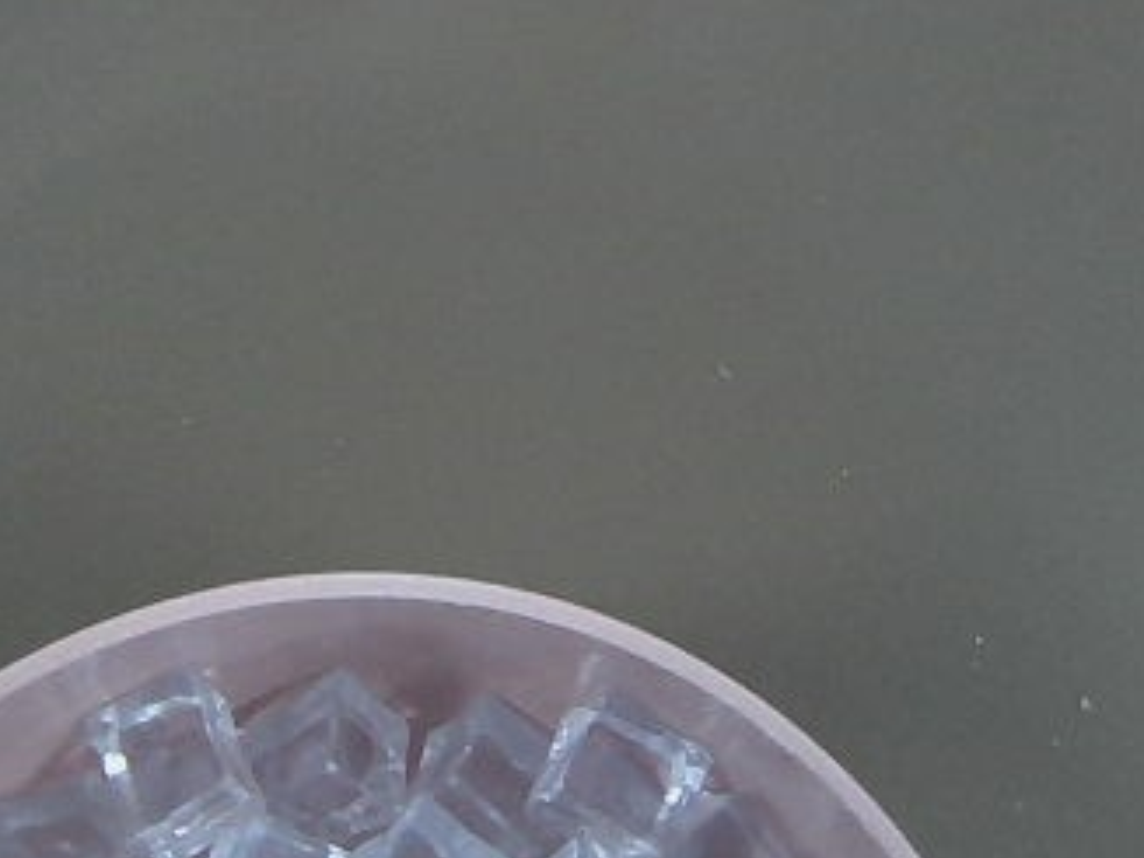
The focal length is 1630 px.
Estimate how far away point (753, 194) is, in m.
0.342
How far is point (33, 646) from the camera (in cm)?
32.0
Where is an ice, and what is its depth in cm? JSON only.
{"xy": [323, 751], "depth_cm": 28.3}
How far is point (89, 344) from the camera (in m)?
0.328
